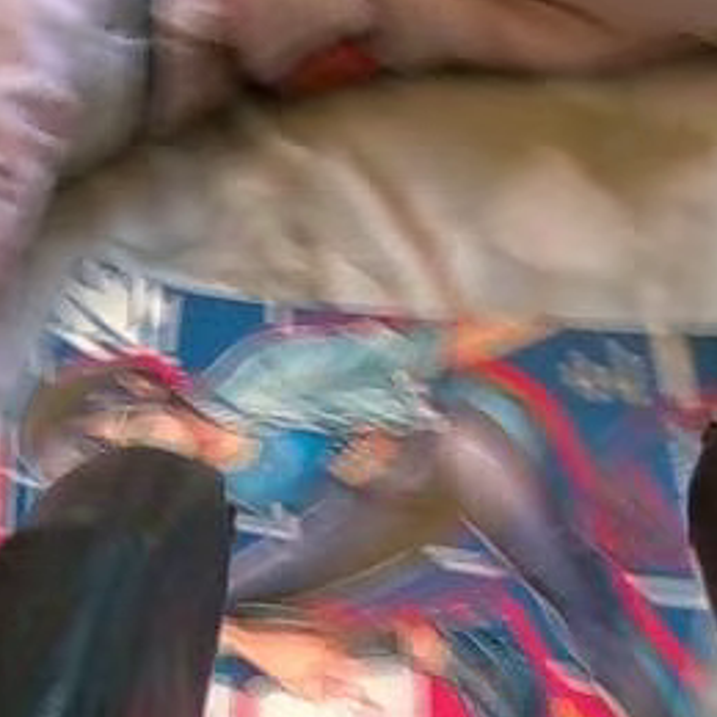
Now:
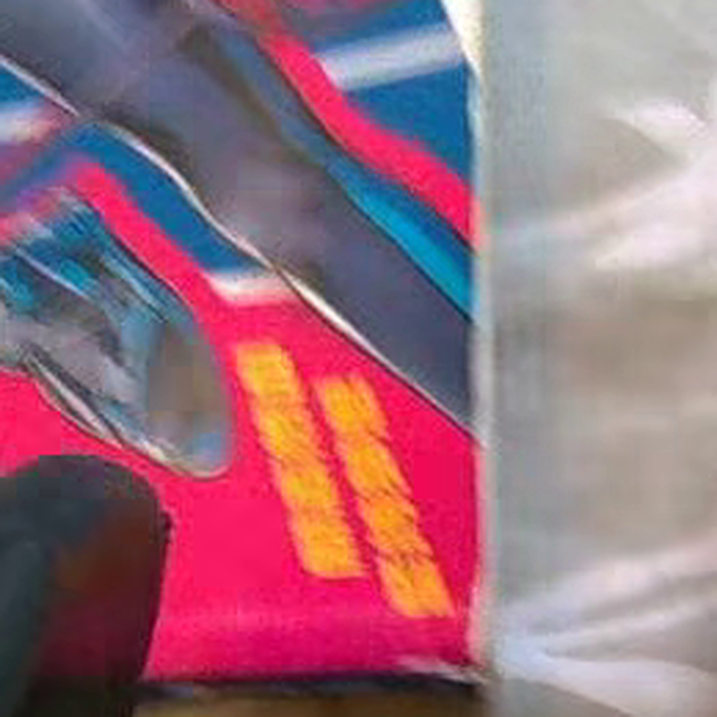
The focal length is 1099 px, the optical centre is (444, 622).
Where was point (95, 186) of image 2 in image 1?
[510, 608]
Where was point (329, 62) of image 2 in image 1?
[645, 588]
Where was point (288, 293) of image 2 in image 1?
[597, 692]
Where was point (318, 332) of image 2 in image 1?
[607, 716]
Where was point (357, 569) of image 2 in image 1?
out of view
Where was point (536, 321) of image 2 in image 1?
out of view
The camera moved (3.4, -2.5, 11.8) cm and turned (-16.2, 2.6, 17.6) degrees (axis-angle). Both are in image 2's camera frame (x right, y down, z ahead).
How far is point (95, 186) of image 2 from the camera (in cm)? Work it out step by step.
Same point in image 1: (510, 608)
Lens distortion: small
Corrected for the turn = (510, 608) rotated by (16.2, -2.6, -17.6) degrees = (406, 280)
Shift in x = 406 - 95 = 311 px
Pixels from centre = 406 - 444 = -38 px
Depth = (focal length · move right - pixels from centre · move ahead) / shift = (1099 · 3.4 - (-38) · 11.8) / 311 = (3736.6 - (-448.4)) / 311 = 4185 / 311 = 13.5 cm
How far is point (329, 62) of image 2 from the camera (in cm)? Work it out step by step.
Same point in image 1: (645, 588)
Lens distortion: small
Corrected for the turn = (645, 588) rotated by (16.2, -2.6, -17.6) degrees = (535, 216)
Shift in x = 535 - 329 = 206 px
Pixels from centre = 535 - 444 = 91 px
Depth = (focal length · move right - pixels from centre · move ahead) / shift = (1099 · 3.4 - 91 · 11.8) / 206 = (3736.6 - 1073.8) / 206 = 2662.8 / 206 = 12.9 cm
